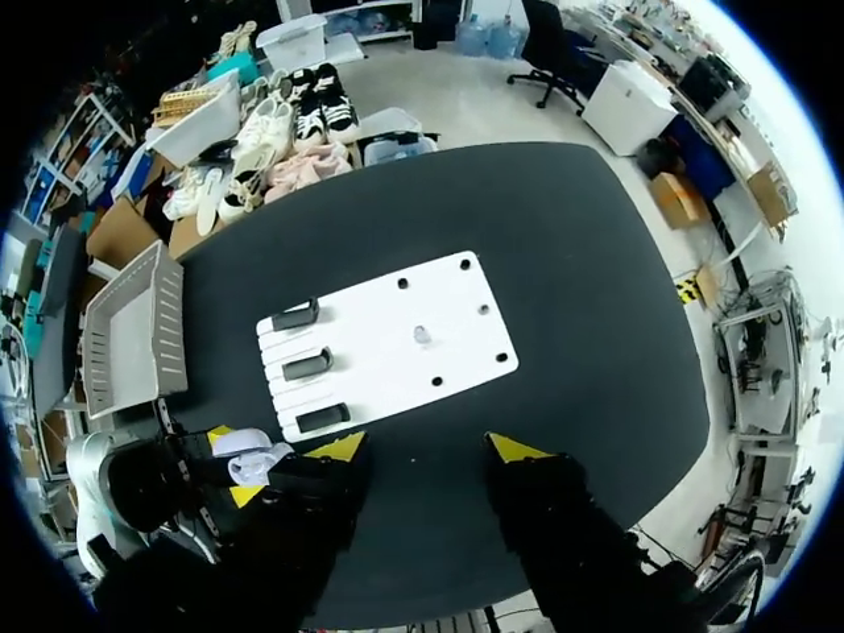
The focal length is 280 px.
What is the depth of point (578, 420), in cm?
31.7
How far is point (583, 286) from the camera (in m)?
0.350
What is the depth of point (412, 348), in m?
0.318
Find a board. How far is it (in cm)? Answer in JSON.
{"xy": [449, 371], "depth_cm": 31.5}
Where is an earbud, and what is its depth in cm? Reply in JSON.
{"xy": [422, 336], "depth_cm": 29.5}
